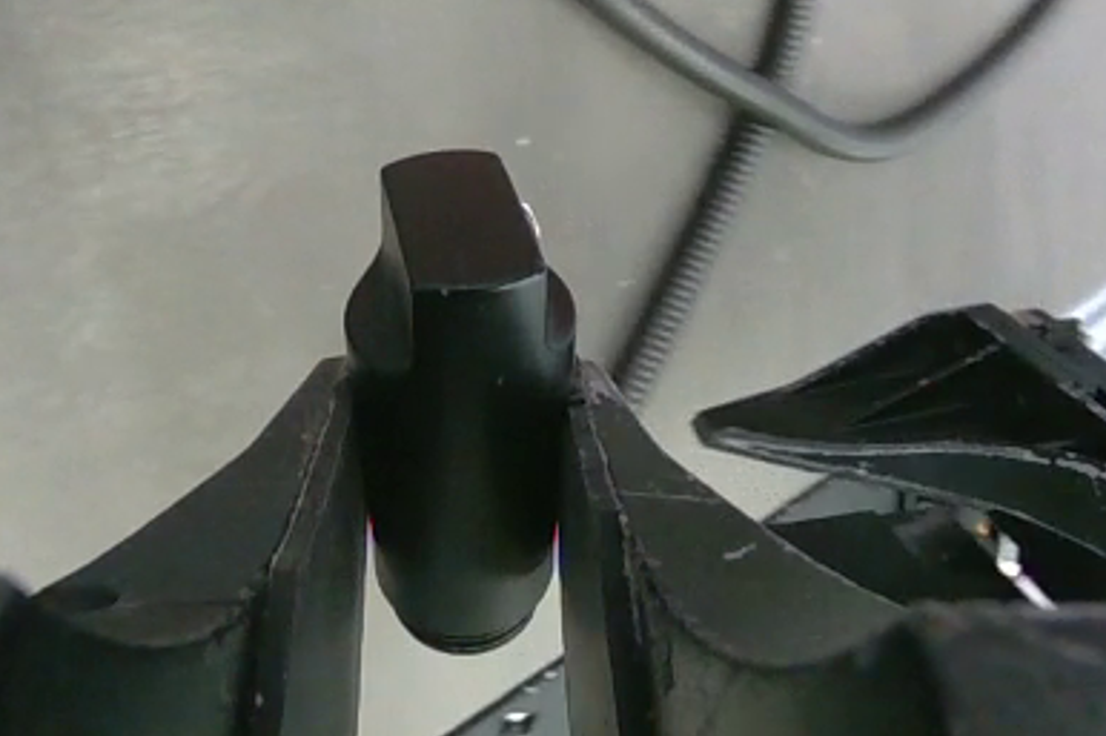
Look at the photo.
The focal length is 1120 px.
Q: Which is closer to where the photo was taken from, the stubby black fitting at <459, 313> or the dark ribbed hose at <726, 84>?
A: the stubby black fitting
Q: Does a 50 mm opening suffice to grasp the stubby black fitting at <459, 313> across its width?
A: yep
